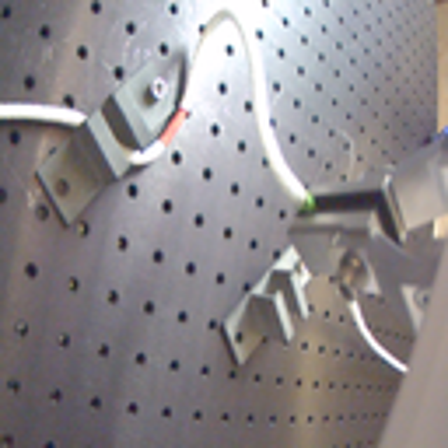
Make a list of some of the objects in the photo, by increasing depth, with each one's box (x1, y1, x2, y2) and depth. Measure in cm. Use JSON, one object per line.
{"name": "gray metal bracket", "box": [35, 56, 186, 224], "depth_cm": 19.6}
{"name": "gray metal bracket", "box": [224, 245, 312, 364], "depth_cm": 25.8}

